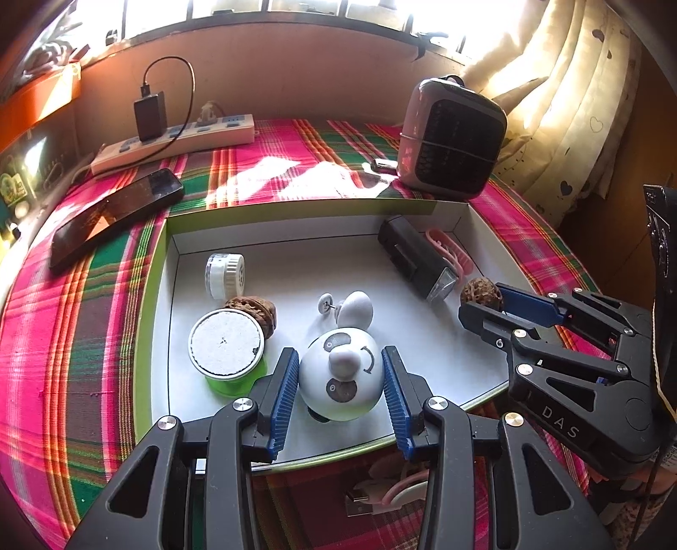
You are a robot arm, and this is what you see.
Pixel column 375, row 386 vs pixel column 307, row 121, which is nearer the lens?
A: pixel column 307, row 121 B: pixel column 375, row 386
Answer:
B
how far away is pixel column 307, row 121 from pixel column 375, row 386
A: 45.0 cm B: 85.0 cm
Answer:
A
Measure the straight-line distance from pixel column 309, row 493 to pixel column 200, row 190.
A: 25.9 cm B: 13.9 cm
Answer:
A
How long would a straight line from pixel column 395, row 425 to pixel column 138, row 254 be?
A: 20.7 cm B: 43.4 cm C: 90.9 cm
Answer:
A
